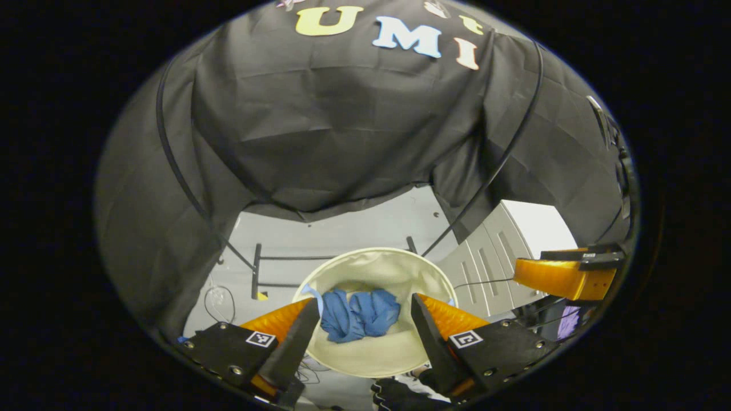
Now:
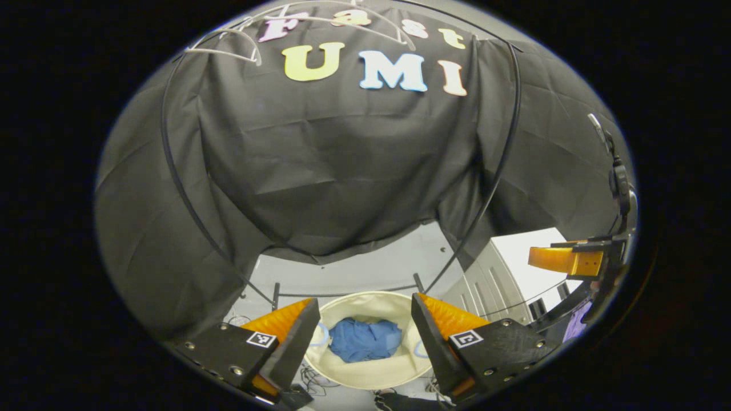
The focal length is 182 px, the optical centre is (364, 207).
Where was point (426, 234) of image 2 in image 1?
[419, 197]
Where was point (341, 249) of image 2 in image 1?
[330, 206]
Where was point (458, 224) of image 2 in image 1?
[453, 191]
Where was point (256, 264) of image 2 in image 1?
[236, 222]
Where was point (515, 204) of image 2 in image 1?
[515, 176]
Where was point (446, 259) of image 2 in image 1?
[442, 224]
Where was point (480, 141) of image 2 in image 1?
[485, 113]
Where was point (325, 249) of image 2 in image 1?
[313, 205]
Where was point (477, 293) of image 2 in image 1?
[481, 260]
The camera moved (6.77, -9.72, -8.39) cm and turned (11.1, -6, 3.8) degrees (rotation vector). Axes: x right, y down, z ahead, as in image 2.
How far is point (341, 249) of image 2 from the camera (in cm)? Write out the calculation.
Match in image 1: (330, 206)
Lens distortion: small
Corrected for the turn = (330, 206) rotated by (-11.1, 6, -3.8) degrees = (350, 243)
Disparity in x = 350 - 341 = 9 px, too small to triangulate
Depth by eye ≈ 120.3 cm
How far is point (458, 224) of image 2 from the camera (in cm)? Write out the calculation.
Match in image 1: (453, 191)
Lens distortion: too large to triangulate
Depth by eye ≈ 130.9 cm
